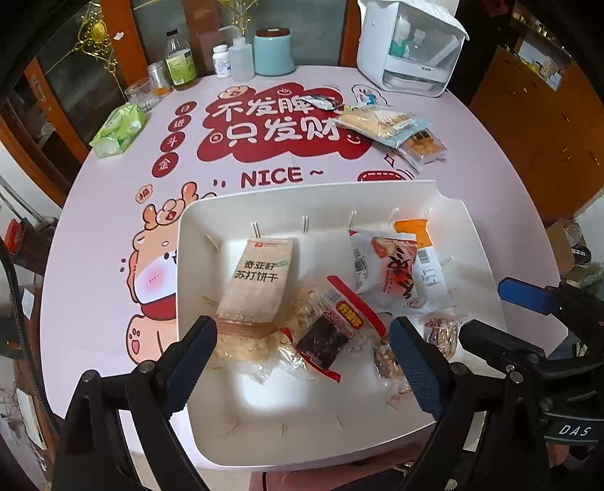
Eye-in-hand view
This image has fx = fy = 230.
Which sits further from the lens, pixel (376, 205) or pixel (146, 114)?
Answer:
pixel (146, 114)
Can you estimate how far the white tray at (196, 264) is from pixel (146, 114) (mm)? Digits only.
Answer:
511
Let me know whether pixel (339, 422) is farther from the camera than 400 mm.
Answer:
No.
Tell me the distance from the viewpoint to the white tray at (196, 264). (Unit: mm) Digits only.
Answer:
226
